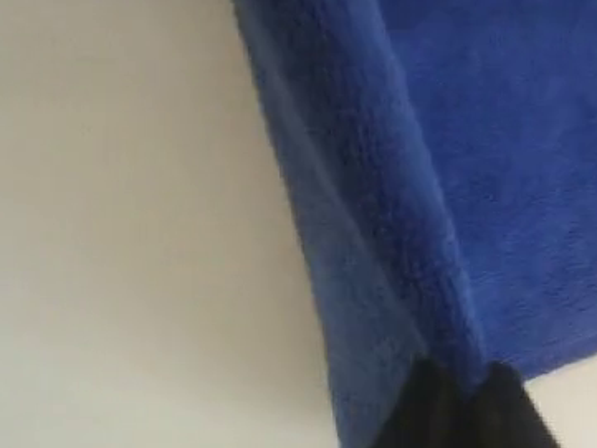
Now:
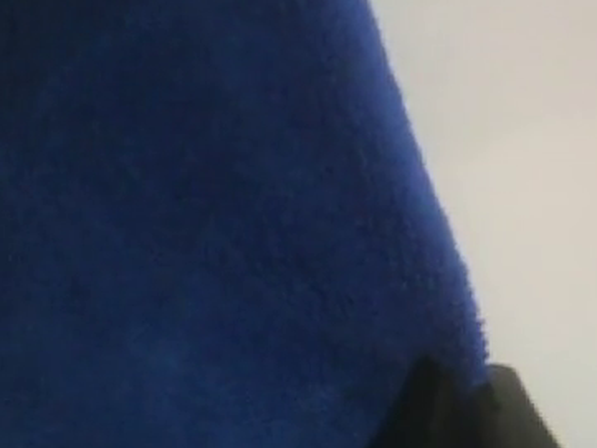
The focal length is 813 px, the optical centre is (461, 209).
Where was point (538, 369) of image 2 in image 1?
out of view
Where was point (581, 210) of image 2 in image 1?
out of view
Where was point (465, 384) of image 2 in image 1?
on the gripper
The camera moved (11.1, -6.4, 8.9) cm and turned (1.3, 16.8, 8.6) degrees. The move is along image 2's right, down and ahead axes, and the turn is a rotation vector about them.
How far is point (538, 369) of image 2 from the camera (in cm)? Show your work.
Same point in image 1: out of view, so can't triangulate
Depth ≈ 31.0 cm
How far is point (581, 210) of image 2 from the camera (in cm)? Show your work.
Same point in image 1: out of view, so can't triangulate
Depth ≈ 33.9 cm
